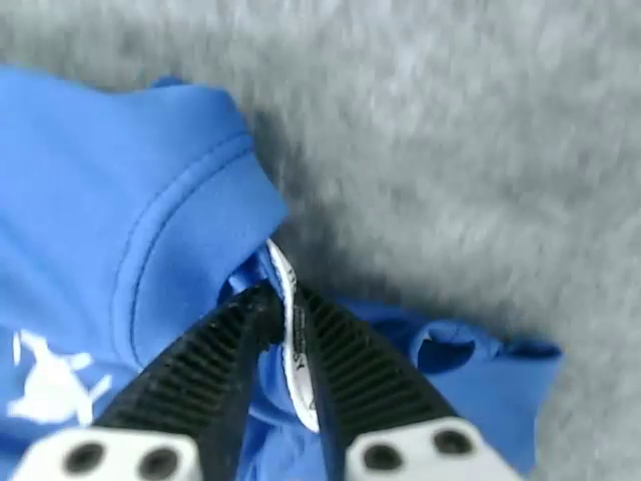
lens-to-white label seen at (296, 361) distance: 12.9 centimetres
depth reading for the spot at pixel (333, 35): 12.1 centimetres
the spot at pixel (212, 314) vs the spot at pixel (427, 180) nearer: the spot at pixel (212, 314)
the spot at pixel (421, 242) vs the spot at pixel (302, 65) nearer: the spot at pixel (302, 65)
Euclidean distance the white label seen at (296, 361) to the spot at pixel (374, 334): 3.2 centimetres
